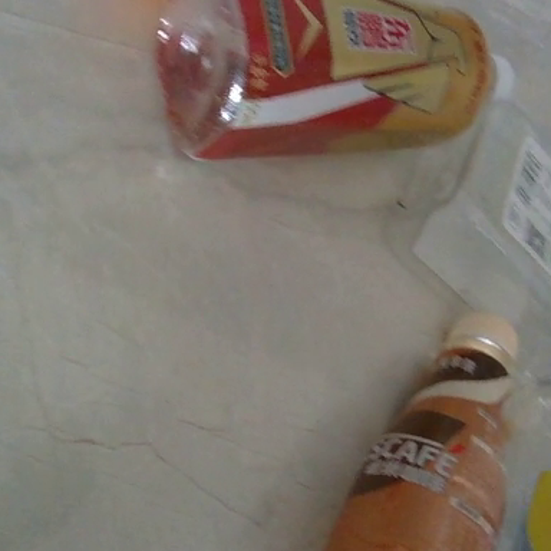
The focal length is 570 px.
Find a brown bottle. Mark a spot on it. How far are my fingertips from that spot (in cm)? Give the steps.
Where the fingertips would meet: at (246, 502), depth ≈ 9.3 cm
Brown bottle: at (411, 548), depth ≈ 19.6 cm
Forward = object depth - fingertip depth = 19.6 - 9.3 = 10.3 cm
Right of the fingertips ≈ 5.8 cm
Down from the fingertips ≈ 5.6 cm
Straight-line distance = sqrt(forward^2 + right^2 + down^2) = sqrt(10.3^2 + 5.8^2 + 5.6^2) = 13.1 cm
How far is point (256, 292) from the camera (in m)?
0.245
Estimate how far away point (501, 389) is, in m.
0.257
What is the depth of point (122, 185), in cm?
22.3
